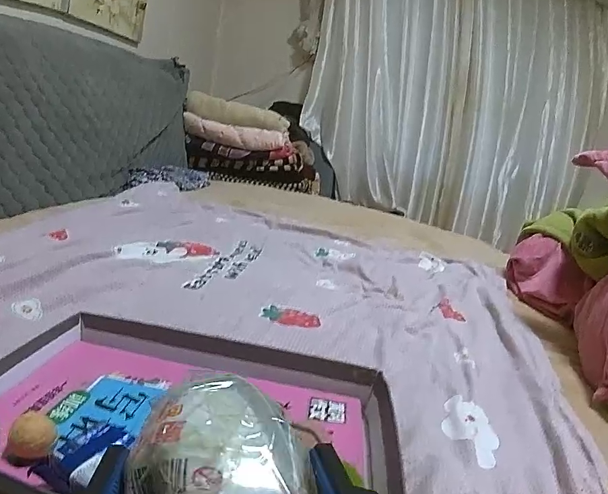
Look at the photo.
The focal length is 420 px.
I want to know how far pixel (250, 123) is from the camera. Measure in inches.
around 77 in
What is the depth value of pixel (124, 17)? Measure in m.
around 1.58 m
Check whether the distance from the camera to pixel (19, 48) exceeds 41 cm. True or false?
true
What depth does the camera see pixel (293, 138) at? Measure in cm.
around 227 cm
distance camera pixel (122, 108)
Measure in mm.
around 1350 mm
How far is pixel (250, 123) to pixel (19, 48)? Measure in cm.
around 123 cm
